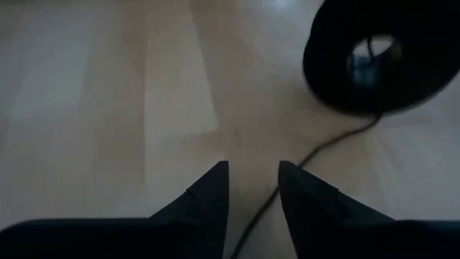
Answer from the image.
how much up/down does the arm need to go, in the gripper's frame, to face the small black spool located at (411,71) straight on
Give it in mm. A rough figure will do. Return JSON. Use signs: + is up. Answer: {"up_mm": 43}
The small black spool located at (411,71), left or right of the fingertips, and how much in mm? A rough figure will do. Return JSON. Use signs: + is right. Answer: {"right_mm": 77}
Estimate how much forward motion is left before the fingertips draw even with the small black spool located at (411,71). Give it in mm. A rough figure will do. Return JSON. Answer: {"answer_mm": 20}
